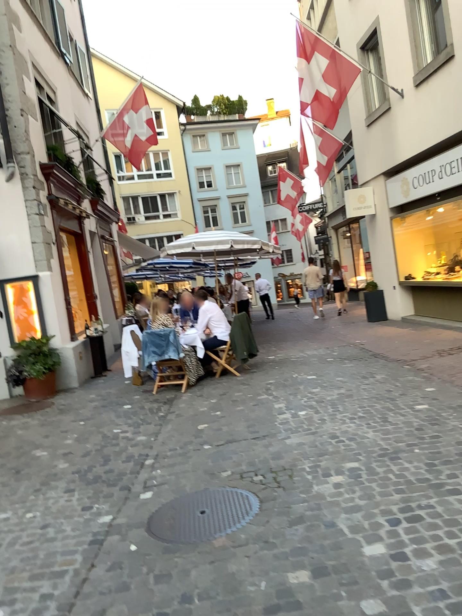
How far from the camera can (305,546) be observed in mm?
2650

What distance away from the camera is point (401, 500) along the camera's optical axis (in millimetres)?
2961

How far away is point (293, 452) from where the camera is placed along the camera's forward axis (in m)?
4.02

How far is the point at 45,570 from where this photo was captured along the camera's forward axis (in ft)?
9.23

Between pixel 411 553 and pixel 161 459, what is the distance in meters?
2.43

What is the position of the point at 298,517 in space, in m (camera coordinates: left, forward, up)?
(-0.40, 2.97, -1.25)

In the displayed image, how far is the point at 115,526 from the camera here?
3240mm

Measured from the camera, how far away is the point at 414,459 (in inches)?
138

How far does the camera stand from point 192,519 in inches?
124

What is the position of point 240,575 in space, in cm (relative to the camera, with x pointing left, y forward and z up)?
(-5, 249, -133)

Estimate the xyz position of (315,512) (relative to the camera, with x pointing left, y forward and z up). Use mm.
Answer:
(-498, 2990, -1232)

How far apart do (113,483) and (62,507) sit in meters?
0.45

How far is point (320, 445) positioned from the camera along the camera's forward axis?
4062 millimetres

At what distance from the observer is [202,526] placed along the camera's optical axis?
3049mm
